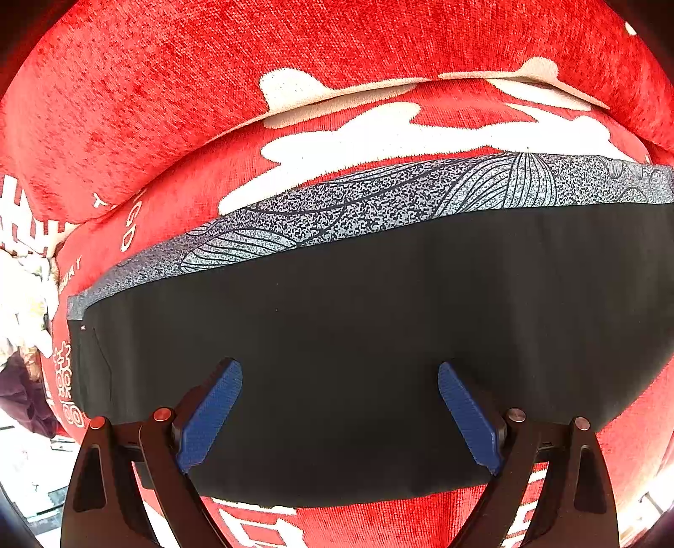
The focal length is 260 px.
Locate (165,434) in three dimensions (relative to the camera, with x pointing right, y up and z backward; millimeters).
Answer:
(-53, -45, -58)

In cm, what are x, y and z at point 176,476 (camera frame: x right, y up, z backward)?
(-4.1, -4.8, -4.3)

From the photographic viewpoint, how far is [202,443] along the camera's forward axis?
0.216 ft

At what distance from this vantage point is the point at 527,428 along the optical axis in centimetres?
6.3

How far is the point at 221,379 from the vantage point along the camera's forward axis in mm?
93

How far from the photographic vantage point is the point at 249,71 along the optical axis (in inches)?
4.21

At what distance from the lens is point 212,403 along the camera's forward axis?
0.08 meters

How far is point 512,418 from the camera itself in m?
0.07

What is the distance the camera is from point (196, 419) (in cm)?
6.7

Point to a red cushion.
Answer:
(422,126)

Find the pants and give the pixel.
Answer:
(379, 337)

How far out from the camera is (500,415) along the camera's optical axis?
0.234 feet
